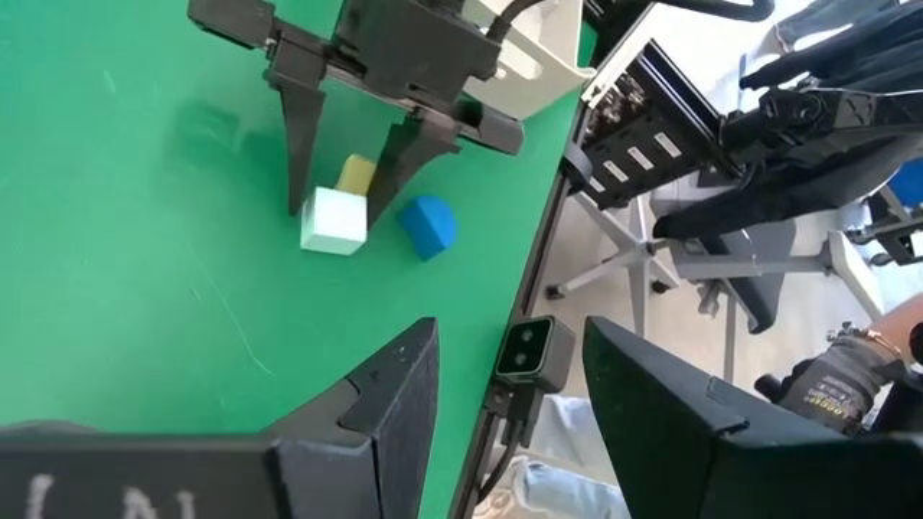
how far sideways is the yellow block at (356, 173) from the tool tip
Answer:
0.076 m left.
Left/right offset of the cube at (335, 224) with respect to the end effector?
Answer:
0.084 m left.
Work out how far the gripper fingertips are from the blue block at (424, 218).
Answer:
Roughly 0.204 m.
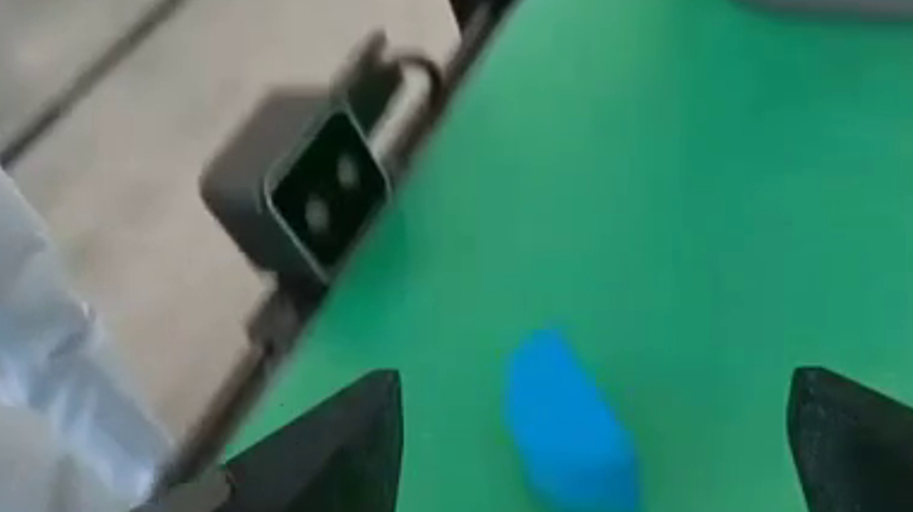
Work out how far the gripper fingertips are from the blue half-round block at (575, 445).
Answer:
Roughly 0.066 m.
